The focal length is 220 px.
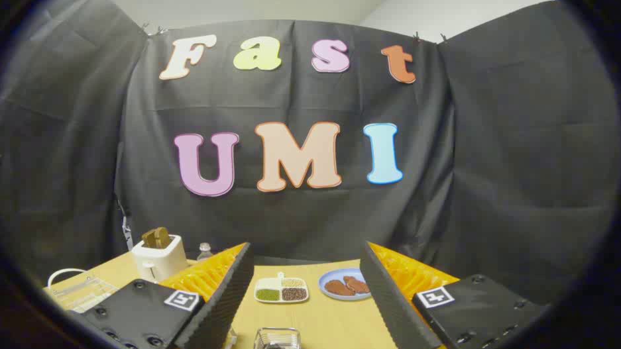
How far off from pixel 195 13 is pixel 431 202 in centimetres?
208.9

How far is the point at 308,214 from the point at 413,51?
1.173 meters

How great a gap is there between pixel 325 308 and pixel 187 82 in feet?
3.807

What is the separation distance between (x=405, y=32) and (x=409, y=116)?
3.053ft

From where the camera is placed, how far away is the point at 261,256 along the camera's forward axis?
84.8 cm

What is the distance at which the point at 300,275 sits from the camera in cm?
65.8

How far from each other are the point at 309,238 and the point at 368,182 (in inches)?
14.31

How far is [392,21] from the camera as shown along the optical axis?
125.4 cm

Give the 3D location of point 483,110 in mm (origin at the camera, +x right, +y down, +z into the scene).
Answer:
(805, -320, 725)

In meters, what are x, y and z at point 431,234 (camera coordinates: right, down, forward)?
(0.562, 0.330, 0.872)

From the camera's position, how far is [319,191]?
87.8cm

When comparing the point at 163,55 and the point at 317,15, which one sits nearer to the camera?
the point at 163,55

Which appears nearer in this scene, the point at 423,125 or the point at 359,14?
the point at 423,125

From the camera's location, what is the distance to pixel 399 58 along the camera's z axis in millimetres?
952

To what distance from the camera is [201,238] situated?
0.824 meters

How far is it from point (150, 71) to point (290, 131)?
0.873 metres

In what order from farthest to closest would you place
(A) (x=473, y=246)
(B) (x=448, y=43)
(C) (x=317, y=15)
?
1. (C) (x=317, y=15)
2. (B) (x=448, y=43)
3. (A) (x=473, y=246)

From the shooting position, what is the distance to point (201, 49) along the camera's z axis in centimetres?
83.3

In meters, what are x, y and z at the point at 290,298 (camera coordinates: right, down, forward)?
(-0.054, 0.392, 0.503)

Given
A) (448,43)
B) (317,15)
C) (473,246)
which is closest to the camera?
(473,246)

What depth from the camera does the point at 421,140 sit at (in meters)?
0.917

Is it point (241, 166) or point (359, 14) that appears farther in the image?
point (359, 14)

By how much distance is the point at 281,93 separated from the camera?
2.889 ft
